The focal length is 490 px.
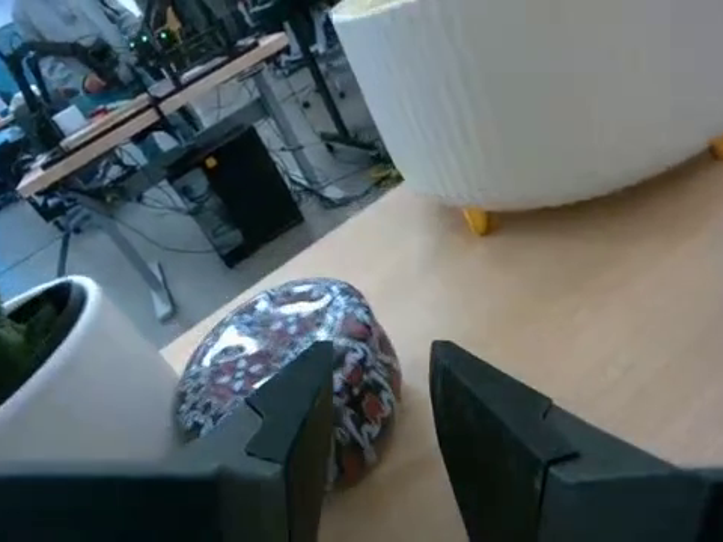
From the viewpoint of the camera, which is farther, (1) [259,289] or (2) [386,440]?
(1) [259,289]

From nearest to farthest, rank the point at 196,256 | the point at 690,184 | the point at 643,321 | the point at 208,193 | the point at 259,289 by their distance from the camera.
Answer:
the point at 643,321
the point at 690,184
the point at 259,289
the point at 208,193
the point at 196,256

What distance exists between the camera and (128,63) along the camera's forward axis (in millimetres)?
2150

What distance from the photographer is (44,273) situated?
3.489 metres

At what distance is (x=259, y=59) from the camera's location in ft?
6.682

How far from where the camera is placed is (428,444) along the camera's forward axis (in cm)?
14.0

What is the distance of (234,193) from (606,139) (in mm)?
2266

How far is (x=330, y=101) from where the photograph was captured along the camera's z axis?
9.033 feet

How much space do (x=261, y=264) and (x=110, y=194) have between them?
2.673 feet

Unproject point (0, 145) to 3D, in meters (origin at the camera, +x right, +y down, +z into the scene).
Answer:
(-2.781, -0.969, 3.592)

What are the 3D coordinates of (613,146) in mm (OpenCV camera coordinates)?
(77, -38, 153)

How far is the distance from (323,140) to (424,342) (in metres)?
3.003

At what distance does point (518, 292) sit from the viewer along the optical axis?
173mm

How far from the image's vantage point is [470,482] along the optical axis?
82mm

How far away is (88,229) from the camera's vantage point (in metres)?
4.033

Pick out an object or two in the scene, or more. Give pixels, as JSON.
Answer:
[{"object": "speckled glass paperweight", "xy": [289, 378]}]

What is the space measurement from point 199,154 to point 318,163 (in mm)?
932

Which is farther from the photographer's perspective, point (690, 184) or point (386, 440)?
point (690, 184)
